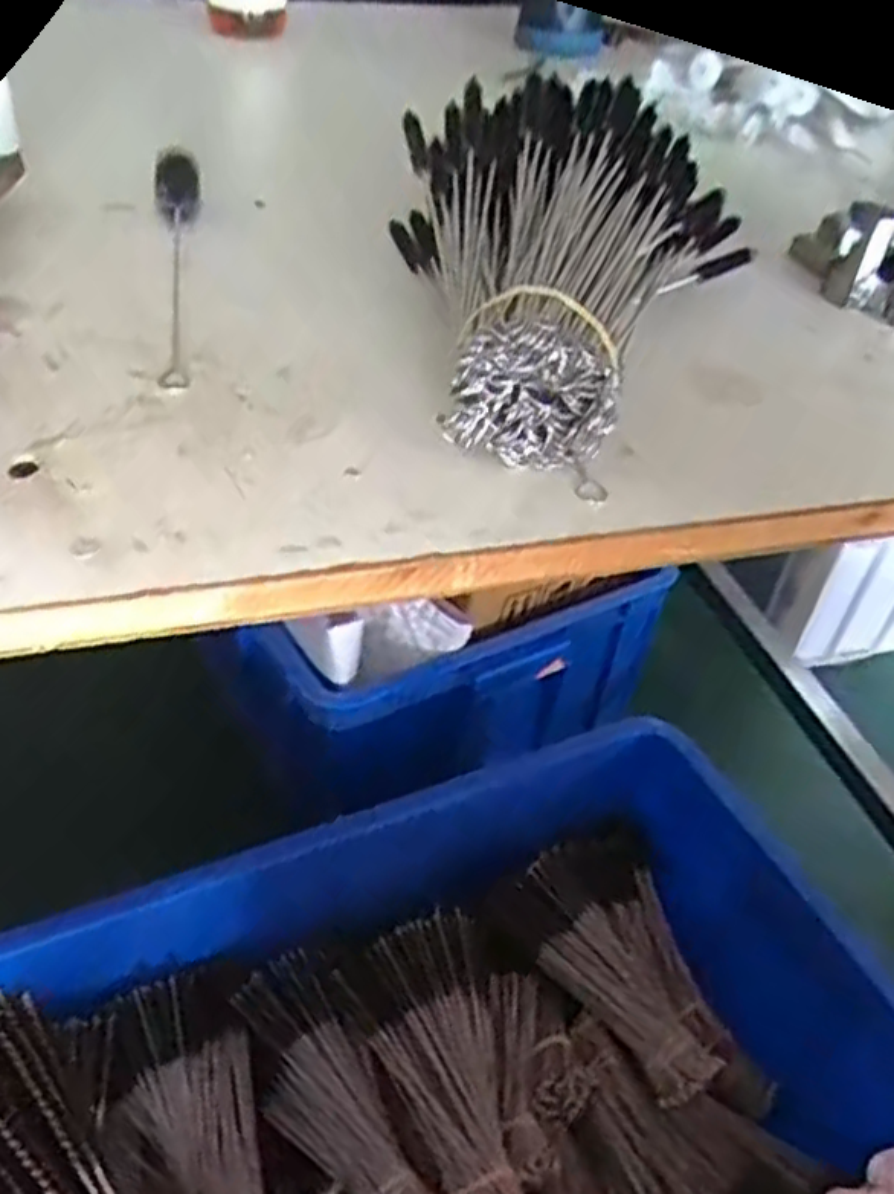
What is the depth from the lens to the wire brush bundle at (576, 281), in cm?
33.6
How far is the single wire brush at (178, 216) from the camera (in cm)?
36.8
